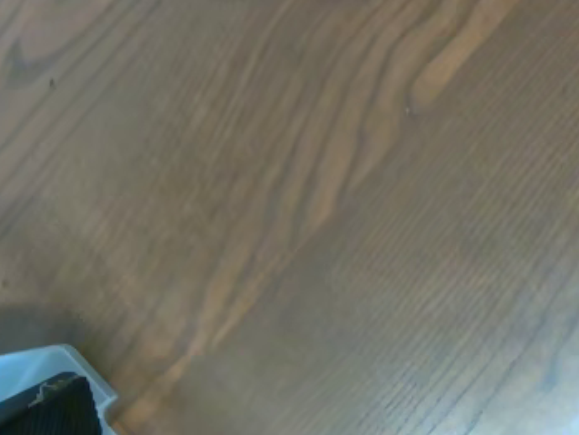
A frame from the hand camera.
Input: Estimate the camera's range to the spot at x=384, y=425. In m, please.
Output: About 0.36 m from the camera.
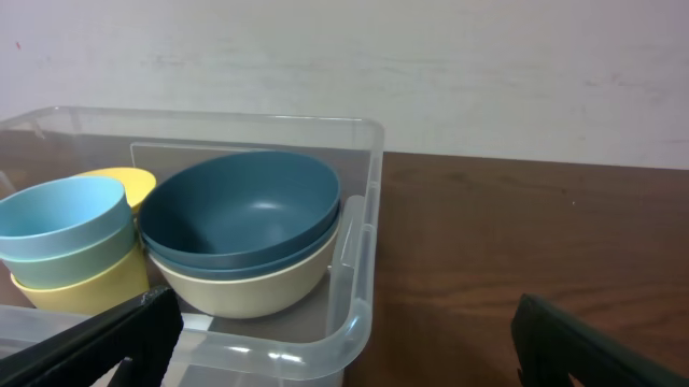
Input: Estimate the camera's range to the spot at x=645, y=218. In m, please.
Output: About 0.44 m from the camera.
